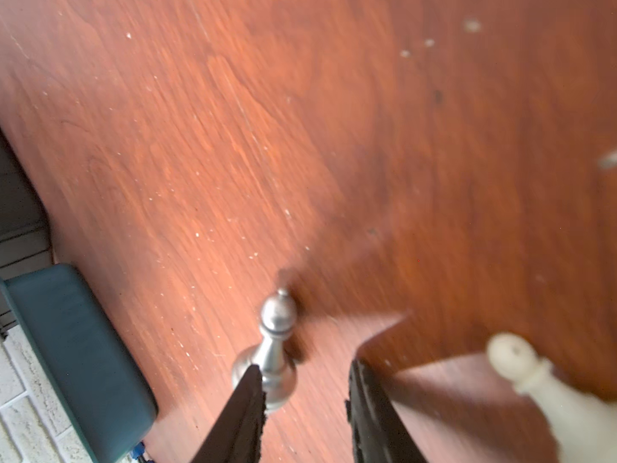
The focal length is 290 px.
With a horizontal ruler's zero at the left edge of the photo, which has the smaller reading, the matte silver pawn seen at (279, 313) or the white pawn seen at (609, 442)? The matte silver pawn.
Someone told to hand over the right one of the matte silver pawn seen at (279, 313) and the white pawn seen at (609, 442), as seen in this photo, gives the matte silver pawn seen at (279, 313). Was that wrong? Yes.
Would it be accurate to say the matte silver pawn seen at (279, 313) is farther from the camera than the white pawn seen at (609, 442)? Yes.
